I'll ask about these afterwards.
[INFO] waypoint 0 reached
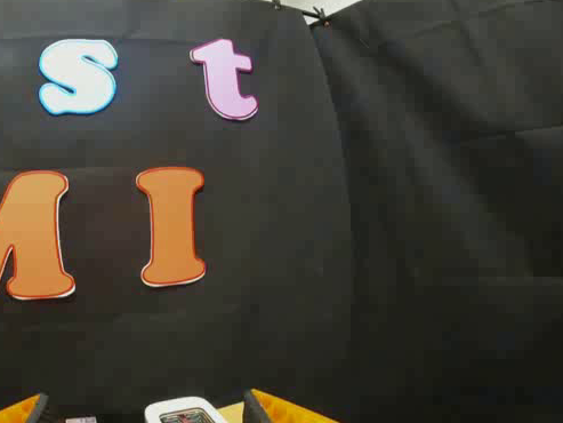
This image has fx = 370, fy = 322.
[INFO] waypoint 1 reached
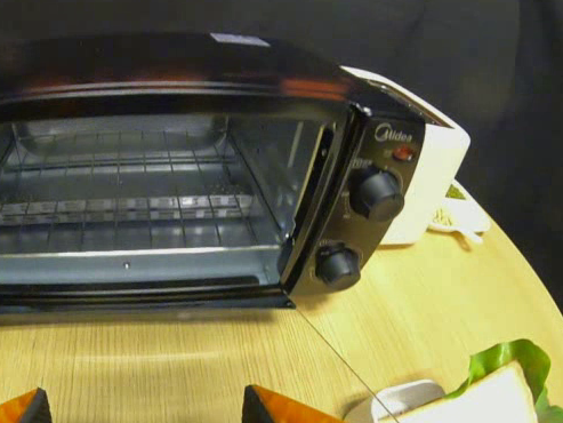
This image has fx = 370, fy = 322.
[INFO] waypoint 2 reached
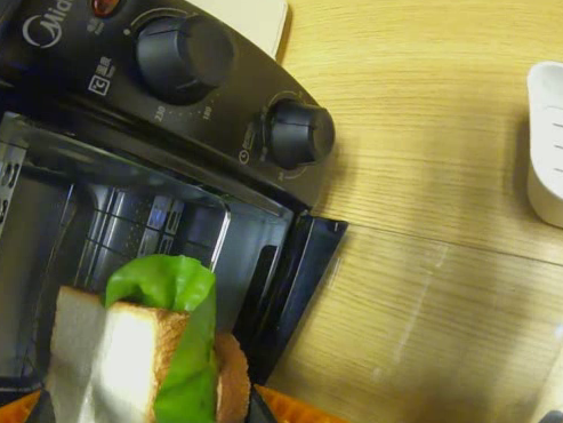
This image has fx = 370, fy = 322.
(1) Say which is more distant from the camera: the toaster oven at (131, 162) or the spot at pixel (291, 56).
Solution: The spot at pixel (291, 56).
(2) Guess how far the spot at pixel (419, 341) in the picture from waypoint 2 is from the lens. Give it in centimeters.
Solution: 17.3 centimetres.
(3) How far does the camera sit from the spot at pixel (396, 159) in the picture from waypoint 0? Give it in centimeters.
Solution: 95.8 centimetres.
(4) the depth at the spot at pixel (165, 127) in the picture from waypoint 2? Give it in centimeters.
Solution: 11.3 centimetres.
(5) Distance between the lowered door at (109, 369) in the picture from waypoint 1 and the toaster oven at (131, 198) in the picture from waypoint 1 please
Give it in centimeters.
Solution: 16.9 centimetres.
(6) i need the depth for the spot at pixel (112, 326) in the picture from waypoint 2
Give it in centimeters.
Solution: 12.9 centimetres.
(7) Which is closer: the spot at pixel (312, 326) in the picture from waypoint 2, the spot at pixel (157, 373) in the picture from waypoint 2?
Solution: The spot at pixel (157, 373) in the picture from waypoint 2.
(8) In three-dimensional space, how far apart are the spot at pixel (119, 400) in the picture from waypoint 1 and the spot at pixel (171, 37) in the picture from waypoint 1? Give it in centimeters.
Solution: 32.1 centimetres.
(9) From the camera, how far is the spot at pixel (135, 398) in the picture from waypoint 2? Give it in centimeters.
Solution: 11.1 centimetres.
